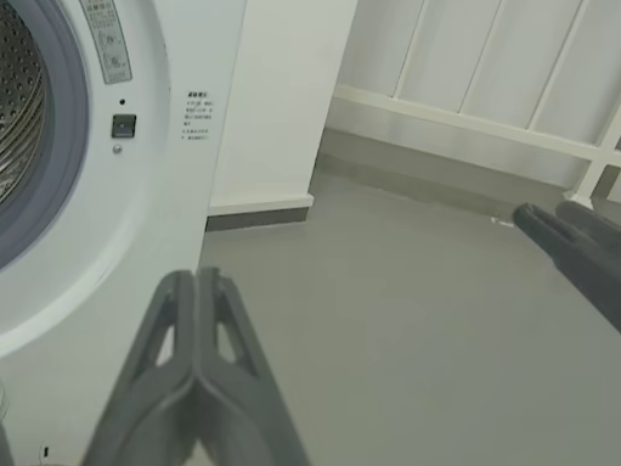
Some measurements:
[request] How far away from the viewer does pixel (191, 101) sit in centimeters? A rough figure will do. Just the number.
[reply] 54
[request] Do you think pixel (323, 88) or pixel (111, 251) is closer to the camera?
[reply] pixel (111, 251)
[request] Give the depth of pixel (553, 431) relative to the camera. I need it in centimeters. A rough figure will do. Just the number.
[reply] 109
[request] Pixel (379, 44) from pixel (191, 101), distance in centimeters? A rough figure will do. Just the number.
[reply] 165
